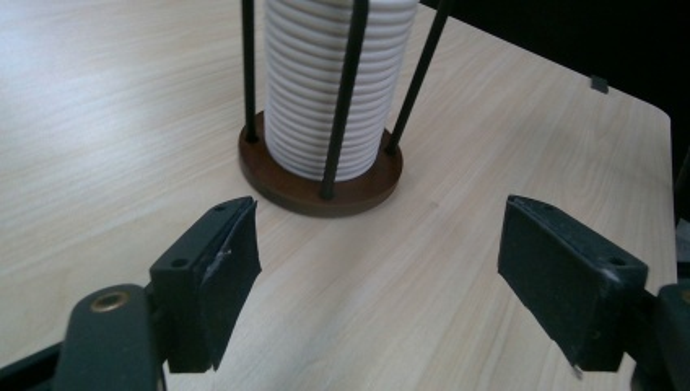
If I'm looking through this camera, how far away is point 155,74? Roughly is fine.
11 in.
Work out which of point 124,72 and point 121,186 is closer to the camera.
Point 121,186.
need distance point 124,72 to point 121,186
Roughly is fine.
5 in.
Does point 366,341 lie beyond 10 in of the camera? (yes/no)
No.
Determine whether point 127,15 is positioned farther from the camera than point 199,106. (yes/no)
Yes.
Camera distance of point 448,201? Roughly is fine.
9 in.
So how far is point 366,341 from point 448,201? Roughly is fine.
5 in.
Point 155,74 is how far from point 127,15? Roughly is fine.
4 in.
